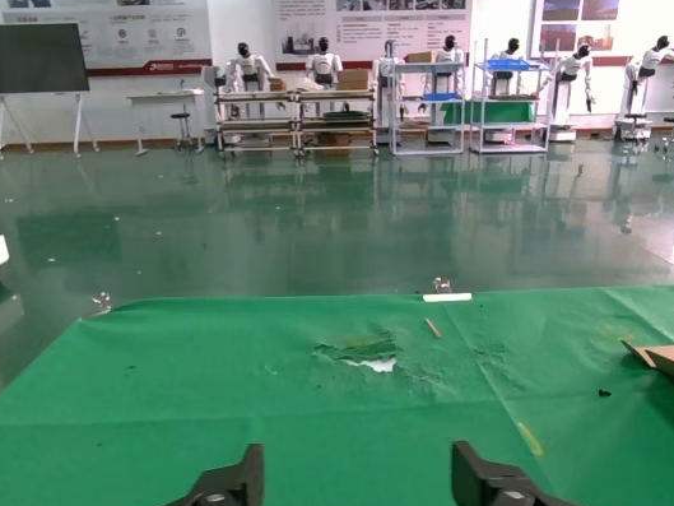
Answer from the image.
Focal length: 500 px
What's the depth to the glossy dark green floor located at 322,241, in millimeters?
2968
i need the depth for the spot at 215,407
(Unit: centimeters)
53.1
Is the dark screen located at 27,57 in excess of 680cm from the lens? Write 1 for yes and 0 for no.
0
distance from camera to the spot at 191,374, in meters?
0.592
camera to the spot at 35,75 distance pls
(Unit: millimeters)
5351
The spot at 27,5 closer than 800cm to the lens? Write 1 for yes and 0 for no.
1
